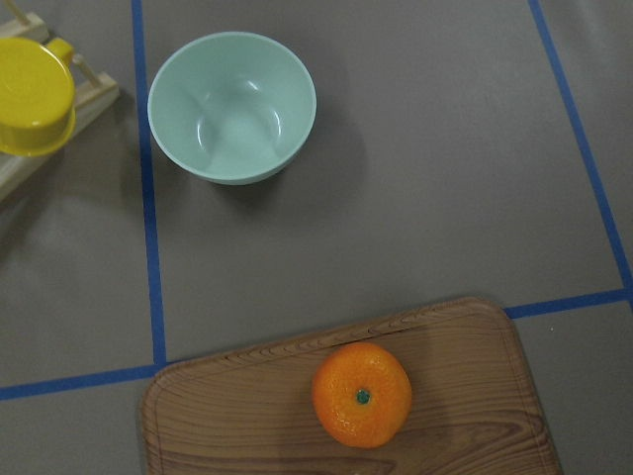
I need the actual distance from the spot at pixel [25, 93] to the spot at pixel [378, 66], not the on-screen one. Answer in centimeters. Number only. Answer: 29.5
Okay, the spot at pixel [553, 252] versus the spot at pixel [588, 16]: which one's closer to the camera? Answer: spot at pixel [553, 252]
Give the depth of the spot at pixel [132, 372] relative to the camera. Answer in centimeters. Number only. Answer: 35.9
